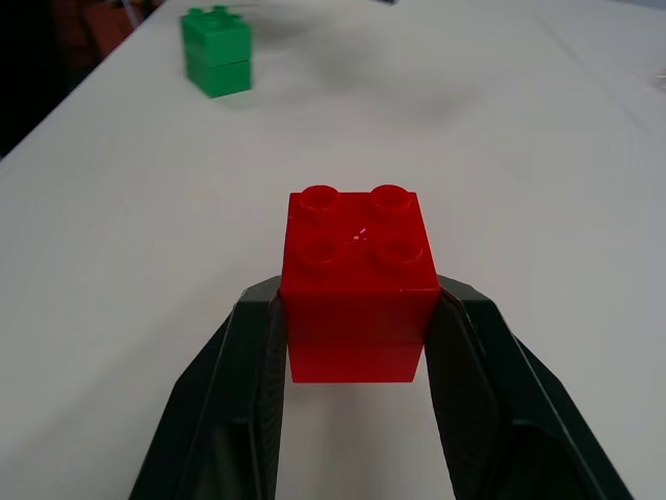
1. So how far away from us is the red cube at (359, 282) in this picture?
~81 mm
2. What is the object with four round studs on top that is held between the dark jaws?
A toy building block
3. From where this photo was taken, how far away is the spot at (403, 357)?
~96 mm
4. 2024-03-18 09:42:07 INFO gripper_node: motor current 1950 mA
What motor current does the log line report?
The log line reports a motor current of 1950 mA.
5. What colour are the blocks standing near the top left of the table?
The blocks near the top left are green.
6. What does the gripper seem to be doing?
It seems to be picking up or moving a toy block above a table.
